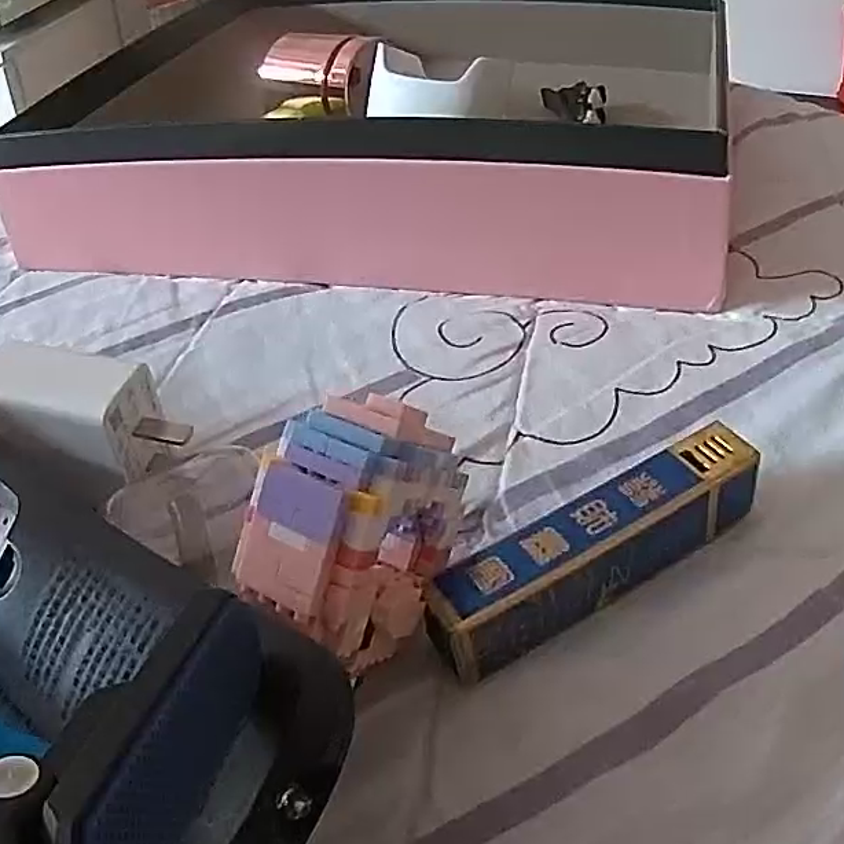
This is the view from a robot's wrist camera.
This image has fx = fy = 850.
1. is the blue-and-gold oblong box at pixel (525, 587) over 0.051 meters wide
no
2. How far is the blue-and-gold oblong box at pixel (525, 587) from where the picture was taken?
Around 15.9 centimeters.
